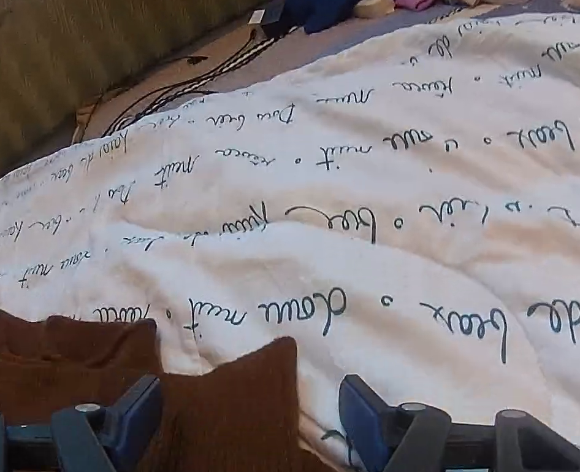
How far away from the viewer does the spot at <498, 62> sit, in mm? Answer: 282 millimeters
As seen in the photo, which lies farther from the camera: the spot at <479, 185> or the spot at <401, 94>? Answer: the spot at <401, 94>
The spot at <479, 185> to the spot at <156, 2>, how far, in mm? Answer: 950 millimeters
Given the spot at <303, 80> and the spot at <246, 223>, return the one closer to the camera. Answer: the spot at <246, 223>
